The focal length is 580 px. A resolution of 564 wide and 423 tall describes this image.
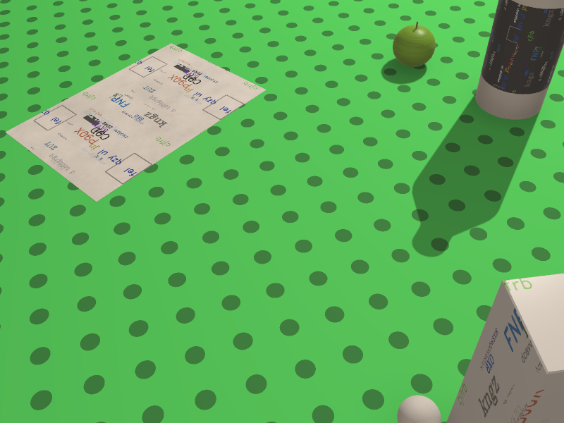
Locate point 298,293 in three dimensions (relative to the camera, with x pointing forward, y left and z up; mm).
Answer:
(582, -17, -83)

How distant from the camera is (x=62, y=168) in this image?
0.728 metres

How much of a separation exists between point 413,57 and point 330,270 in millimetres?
388

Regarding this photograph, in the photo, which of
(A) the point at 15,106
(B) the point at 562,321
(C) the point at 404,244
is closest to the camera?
(B) the point at 562,321

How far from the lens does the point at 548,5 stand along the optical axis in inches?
25.63

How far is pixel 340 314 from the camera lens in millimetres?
563

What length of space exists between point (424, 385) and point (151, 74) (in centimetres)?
60.6

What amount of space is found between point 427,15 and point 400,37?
0.173 m

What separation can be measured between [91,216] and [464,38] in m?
0.631

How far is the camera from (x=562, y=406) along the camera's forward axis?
31.5 centimetres

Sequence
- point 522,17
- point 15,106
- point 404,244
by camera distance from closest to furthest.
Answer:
point 404,244 < point 522,17 < point 15,106

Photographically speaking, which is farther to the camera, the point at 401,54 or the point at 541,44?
the point at 401,54

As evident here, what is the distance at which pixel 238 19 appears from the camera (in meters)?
0.982

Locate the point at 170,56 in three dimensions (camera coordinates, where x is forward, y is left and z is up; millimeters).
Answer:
(906, 174, 243)

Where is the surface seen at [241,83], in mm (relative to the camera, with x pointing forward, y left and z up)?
(847, 59, 188)

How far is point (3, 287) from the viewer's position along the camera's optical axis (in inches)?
23.66

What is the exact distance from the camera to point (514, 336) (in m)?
0.317

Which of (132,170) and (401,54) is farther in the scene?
(401,54)

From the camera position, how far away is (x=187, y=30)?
0.962 metres

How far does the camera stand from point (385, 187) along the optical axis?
2.246ft

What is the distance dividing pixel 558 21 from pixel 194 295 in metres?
0.515

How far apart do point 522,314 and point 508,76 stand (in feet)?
1.642

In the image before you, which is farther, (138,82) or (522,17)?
(138,82)
